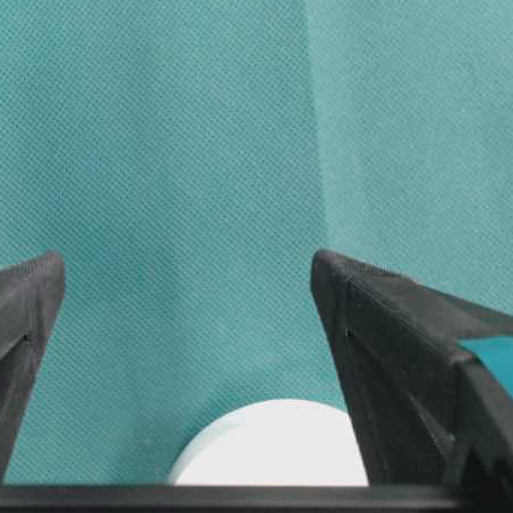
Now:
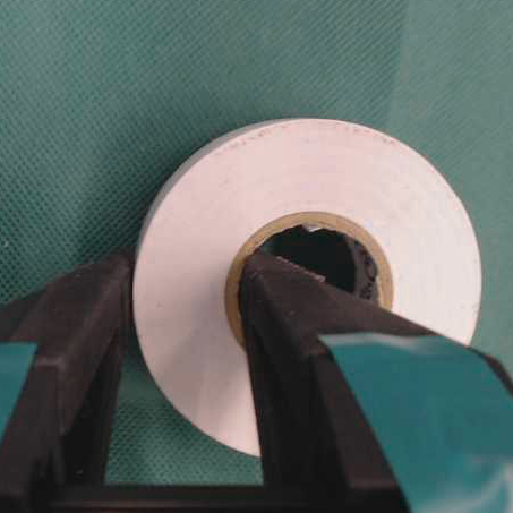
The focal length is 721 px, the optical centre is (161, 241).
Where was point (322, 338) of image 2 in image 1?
on the gripper
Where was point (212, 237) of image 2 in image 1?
out of view
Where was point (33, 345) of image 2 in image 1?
on the gripper
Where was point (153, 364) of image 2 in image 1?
out of view
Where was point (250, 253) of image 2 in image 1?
moved
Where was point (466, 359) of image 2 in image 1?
on the gripper
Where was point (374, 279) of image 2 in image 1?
out of view
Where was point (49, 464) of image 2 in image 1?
on the gripper
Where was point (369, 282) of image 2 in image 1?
out of view
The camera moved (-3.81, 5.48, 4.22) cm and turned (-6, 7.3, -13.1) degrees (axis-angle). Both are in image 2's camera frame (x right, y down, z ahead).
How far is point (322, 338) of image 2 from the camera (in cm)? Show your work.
In image 1: it moves with the camera, so can't triangulate
Estimated depth ≈ 9.8 cm
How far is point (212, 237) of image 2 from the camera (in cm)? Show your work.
In image 1: out of view, so can't triangulate
Estimated depth ≈ 14.5 cm
